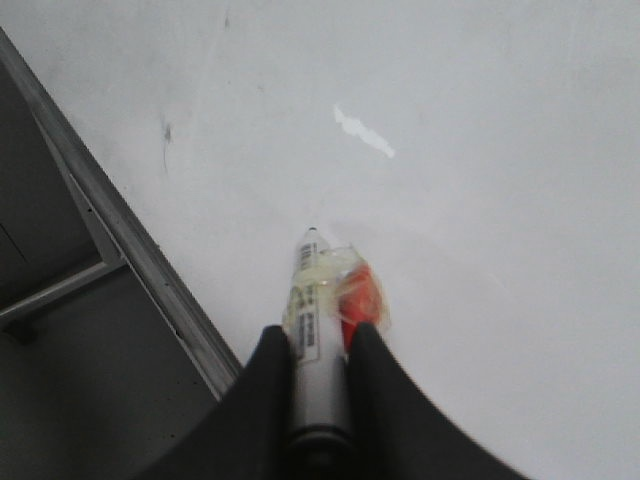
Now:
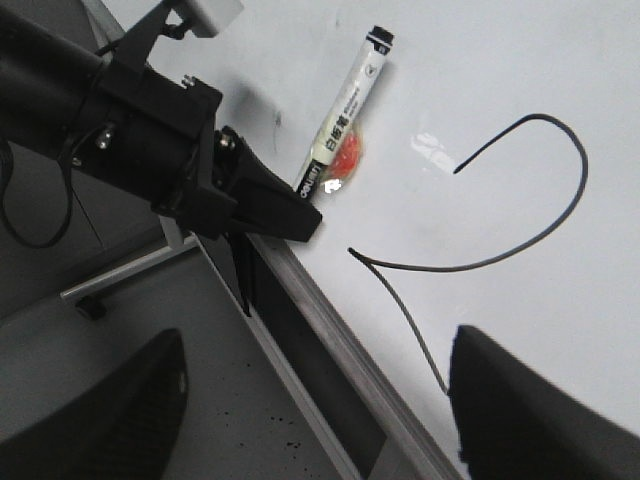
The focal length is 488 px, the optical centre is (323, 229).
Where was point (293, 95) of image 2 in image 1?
[183, 105]
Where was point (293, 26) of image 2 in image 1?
[180, 26]
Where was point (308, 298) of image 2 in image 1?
[204, 342]
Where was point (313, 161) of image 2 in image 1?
moved
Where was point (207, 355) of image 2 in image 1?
[150, 376]
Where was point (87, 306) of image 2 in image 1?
[16, 331]
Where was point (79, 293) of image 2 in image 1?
[7, 317]
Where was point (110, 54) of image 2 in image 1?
moved
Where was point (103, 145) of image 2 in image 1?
moved
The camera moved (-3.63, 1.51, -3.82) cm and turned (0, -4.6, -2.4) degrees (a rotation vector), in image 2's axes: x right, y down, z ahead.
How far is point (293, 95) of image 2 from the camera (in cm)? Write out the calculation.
Same point in image 1: (183, 105)
Lens distortion: small
Corrected for the turn = (183, 105) rotated by (0, 4.6, 2.4) degrees = (230, 103)
Disparity in x = 230 - 293 = -63 px
Pixels from centre = 230 - 323 = -93 px
Depth = (focal length × move right - pixels from centre × move ahead) / disparity = (488 × (-3.63) - (-93) × (-3.82)) / (-63) = (-1771.44 - 355.26) / (-63) = -2126.7 / (-63) = 33.8 cm
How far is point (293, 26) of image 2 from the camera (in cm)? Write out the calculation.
Same point in image 1: (180, 26)
Lens distortion: small
Corrected for the turn = (180, 26) rotated by (0, 4.6, 2.4) degrees = (230, 25)
Disparity in x = 230 - 293 = -63 px
Pixels from centre = 230 - 323 = -93 px
Depth = (focal length × move right - pixels from centre × move ahead) / disparity = (488 × (-3.63) - (-93) × (-3.82)) / (-63) = (-1771.44 - 355.26) / (-63) = -2126.7 / (-63) = 33.8 cm
